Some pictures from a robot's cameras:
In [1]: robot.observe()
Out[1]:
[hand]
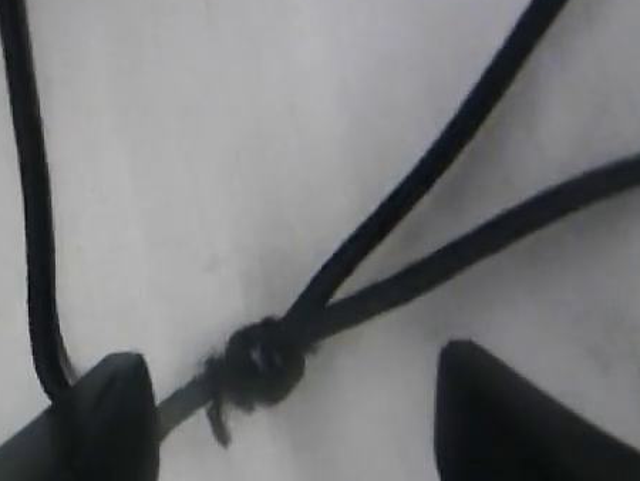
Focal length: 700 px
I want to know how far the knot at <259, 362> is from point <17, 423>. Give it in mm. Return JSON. {"value_mm": 91}
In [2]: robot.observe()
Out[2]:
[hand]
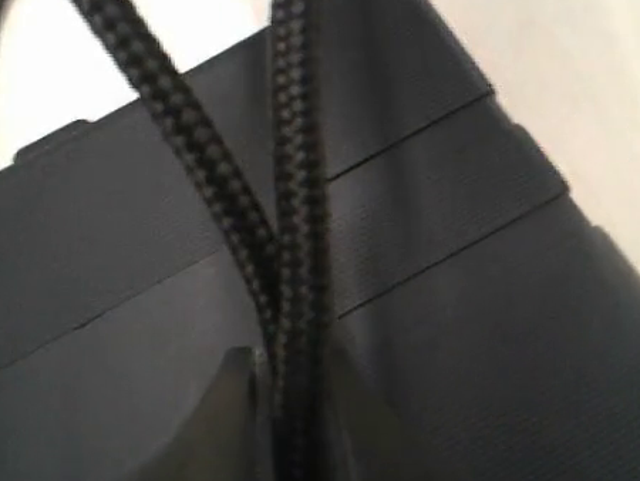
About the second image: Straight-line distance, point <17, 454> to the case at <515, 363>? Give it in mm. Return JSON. {"value_mm": 137}
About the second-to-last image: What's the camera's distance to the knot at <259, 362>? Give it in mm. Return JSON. {"value_mm": 192}
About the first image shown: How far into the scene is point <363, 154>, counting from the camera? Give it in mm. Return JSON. {"value_mm": 187}
